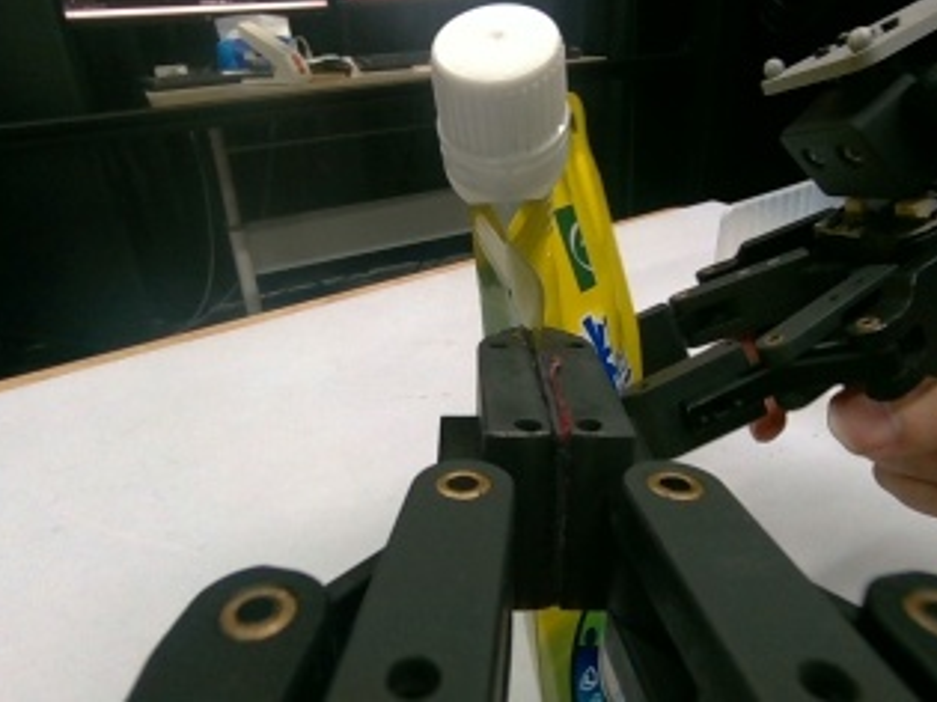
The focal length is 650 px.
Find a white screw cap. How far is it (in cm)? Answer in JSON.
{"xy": [501, 72], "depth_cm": 8.8}
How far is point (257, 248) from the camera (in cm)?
172.6
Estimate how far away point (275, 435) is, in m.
0.38
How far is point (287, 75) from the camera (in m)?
1.26
